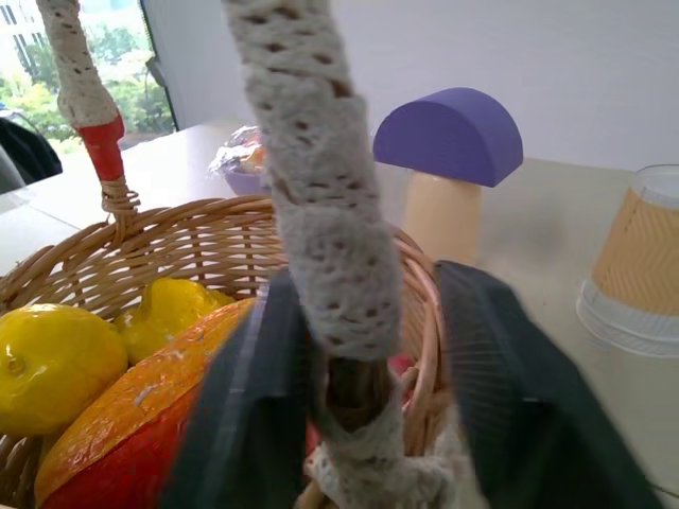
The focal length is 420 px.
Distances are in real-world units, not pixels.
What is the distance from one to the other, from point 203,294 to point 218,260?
35 mm

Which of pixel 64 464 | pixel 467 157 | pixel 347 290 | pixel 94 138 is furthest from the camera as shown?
pixel 467 157

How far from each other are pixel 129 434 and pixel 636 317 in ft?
0.931

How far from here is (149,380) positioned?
0.160m

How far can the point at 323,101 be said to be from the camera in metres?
0.057

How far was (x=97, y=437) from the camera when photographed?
14.3 centimetres

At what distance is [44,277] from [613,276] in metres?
0.323

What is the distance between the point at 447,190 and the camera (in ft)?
0.996

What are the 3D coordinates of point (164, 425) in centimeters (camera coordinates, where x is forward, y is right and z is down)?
(14.5, -5.9, 6.0)

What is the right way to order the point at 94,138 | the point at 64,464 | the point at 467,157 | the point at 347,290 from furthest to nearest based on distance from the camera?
the point at 467,157, the point at 94,138, the point at 64,464, the point at 347,290

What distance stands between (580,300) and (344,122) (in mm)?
282

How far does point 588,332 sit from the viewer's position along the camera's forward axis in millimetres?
269

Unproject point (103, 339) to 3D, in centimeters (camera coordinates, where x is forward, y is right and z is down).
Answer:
(18.8, -10.4, 3.9)

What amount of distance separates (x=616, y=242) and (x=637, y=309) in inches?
1.72

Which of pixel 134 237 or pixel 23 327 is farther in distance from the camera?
pixel 134 237

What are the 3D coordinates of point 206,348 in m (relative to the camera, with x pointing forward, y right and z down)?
(0.171, -0.052, 0.039)

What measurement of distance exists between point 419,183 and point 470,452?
25.6 cm

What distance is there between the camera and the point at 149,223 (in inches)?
9.27

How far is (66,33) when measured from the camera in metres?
0.165

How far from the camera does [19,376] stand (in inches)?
6.27

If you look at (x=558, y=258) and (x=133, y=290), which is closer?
(x=133, y=290)

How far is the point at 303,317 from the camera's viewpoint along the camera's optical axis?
0.225ft
